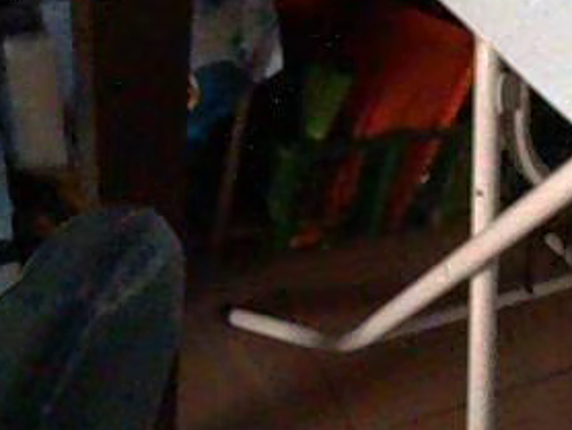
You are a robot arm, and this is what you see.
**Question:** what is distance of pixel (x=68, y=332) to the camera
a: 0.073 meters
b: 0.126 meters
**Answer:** a: 0.073 meters

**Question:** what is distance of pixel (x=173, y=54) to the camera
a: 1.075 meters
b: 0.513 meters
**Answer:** b: 0.513 meters

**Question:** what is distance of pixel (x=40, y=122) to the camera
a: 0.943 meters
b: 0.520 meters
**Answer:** a: 0.943 meters

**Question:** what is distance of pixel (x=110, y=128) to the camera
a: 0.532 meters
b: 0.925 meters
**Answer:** a: 0.532 meters

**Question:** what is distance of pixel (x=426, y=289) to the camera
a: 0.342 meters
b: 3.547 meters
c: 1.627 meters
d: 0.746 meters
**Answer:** d: 0.746 meters

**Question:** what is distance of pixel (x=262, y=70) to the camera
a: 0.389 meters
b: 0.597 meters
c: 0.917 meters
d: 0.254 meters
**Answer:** c: 0.917 meters

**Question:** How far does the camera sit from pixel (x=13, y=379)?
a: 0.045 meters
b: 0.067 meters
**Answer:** b: 0.067 meters

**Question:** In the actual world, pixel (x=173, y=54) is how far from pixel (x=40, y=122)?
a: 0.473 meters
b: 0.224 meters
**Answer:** a: 0.473 meters

